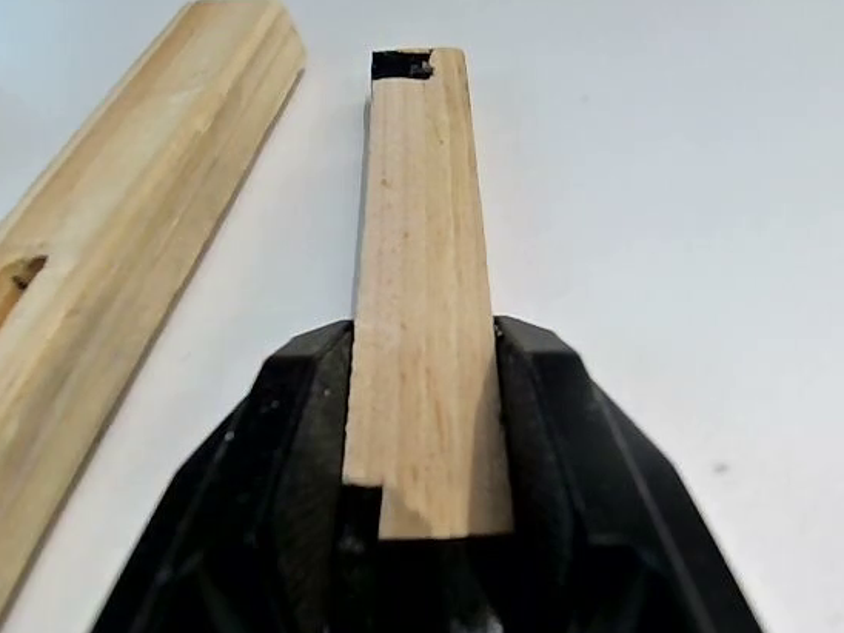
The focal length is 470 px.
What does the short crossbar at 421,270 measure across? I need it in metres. My estimate is 0.027 metres.
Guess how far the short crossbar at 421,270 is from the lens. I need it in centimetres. 9.7 centimetres.
